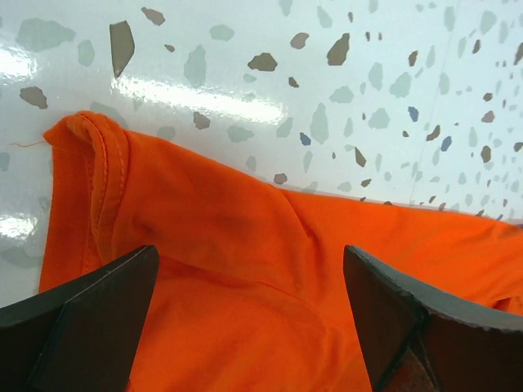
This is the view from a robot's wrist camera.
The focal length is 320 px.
What's the straight-line gap from fingertip to the orange cloth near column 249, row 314? 9.4 cm
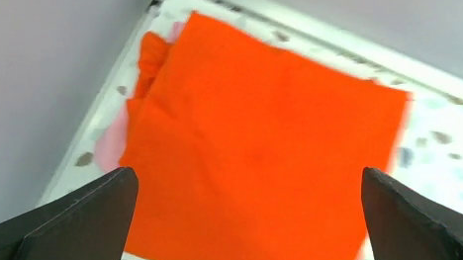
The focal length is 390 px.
What's the straight-line gap from fingertip to the orange cloth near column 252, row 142? 21.5 cm
